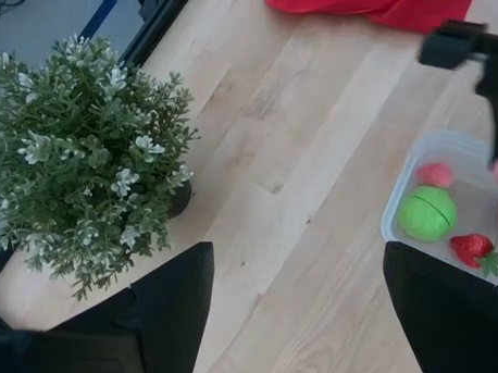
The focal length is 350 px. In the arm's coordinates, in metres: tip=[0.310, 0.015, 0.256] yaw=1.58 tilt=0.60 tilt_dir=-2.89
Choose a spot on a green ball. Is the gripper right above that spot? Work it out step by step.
Green ball: at (426, 213)
Where the gripper would land: (322, 277)
Gap right in the picture ≈ 0.098 m
Gap up in the picture ≈ 0.054 m
Picture right, in the arm's axes = (cos(yaw), sin(yaw)) = (cos(1.58), sin(1.58)) = (-0.009, 1.000)
Picture up, in the arm's axes = (-sin(yaw), cos(yaw)) = (-1.000, -0.009)
Move = gap right × picture right + gap up × picture up = 0.098 × (-0.009, 1.000) + 0.054 × (-1.000, -0.009) = (-0.055, 0.098) m
Target = tip + move = (0.310, 0.015) + (-0.055, 0.098) = (0.255, 0.113) m
Length of the move = √((-0.055)² + 0.098²) = 0.112 m
Lined up (within 0.02 m)? 0.112 ≥ 0.02, so no
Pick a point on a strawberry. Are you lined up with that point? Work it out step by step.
Strawberry: at (473, 246)
Where the gripper would land: (322, 277)
Gap right in the picture ≈ 0.136 m
Gap up in the picture ≈ 0.025 m
Picture right, in the arm's axes = (cos(yaw), sin(yaw)) = (cos(1.58), sin(1.58)) = (-0.009, 1.000)
Picture up, in the arm's axes = (-sin(yaw), cos(yaw)) = (-1.000, -0.009)
Move = gap right × picture right + gap up × picture up = 0.136 × (-0.009, 1.000) + 0.025 × (-1.000, -0.009) = (-0.026, 0.136) m
Target = tip + move = (0.310, 0.015) + (-0.026, 0.136) = (0.284, 0.151) m
Length of the move = √((-0.026)² + 0.136²) = 0.138 m
Lined up (within 0.02 m)? 0.138 ≥ 0.02, so no
